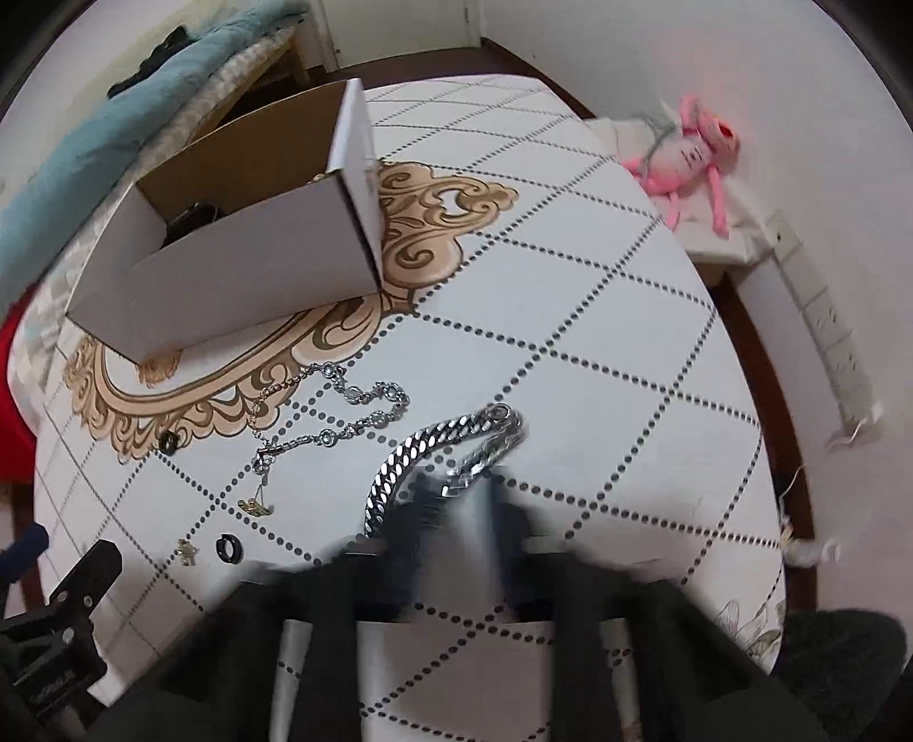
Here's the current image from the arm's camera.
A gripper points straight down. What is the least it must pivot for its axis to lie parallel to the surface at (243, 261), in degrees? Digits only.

1

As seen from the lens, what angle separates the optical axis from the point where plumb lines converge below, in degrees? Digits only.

23

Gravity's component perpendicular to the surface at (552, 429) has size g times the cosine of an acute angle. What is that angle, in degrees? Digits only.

0

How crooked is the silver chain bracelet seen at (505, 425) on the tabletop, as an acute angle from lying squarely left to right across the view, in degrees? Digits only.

28

